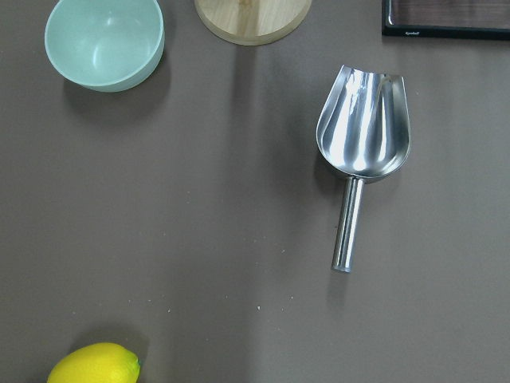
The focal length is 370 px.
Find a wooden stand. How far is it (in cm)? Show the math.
Position in the image: (241, 21)
Opposite edges: (203, 22), (300, 22)
Size in the image = 300 - 203 = 97 px
Actual size ≈ 11.9 cm
Distance from the camera = focal length * actual size / size in the image = 370 * 11.9 / 97 = 45.4 cm
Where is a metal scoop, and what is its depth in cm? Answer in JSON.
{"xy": [363, 135], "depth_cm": 40.1}
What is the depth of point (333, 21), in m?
0.452
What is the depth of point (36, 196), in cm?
43.2
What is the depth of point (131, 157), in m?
0.434
